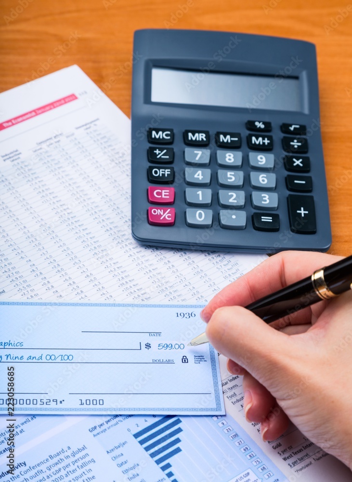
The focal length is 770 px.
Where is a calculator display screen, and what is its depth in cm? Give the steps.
Position in the image: (225, 90)
Edge pixels: (152, 84), (300, 94)
Span in pixels = √((300 - 152)² + (94 - 84)²) = 148 px
Actual span ≈ 8.4 cm
Depth = focal length × actual span / span in pixels = 770 × 8.4 / 148 = 43.7 cm
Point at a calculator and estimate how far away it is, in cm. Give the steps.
Position in the image: (226, 143)
Edge pixels: (191, 31), (260, 251)
Span in pixels = √((260 - 191)² + (251 - 31)²) = 231 px
Actual span ≈ 12.5 cm
Depth = focal length × actual span / span in pixels = 770 × 12.5 / 231 = 41.7 cm
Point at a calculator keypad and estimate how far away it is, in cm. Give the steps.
Position in the image: (232, 178)
Edge pixels: (149, 175), (312, 182)
Span in pixels = √((312 - 149)² + (182 - 175)²) = 163 px
Actual span ≈ 8.6 cm
Depth = focal length × actual span / span in pixels = 770 × 8.6 / 163 = 40.6 cm
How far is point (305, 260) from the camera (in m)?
0.353
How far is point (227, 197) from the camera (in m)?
0.400
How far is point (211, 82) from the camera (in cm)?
44.0
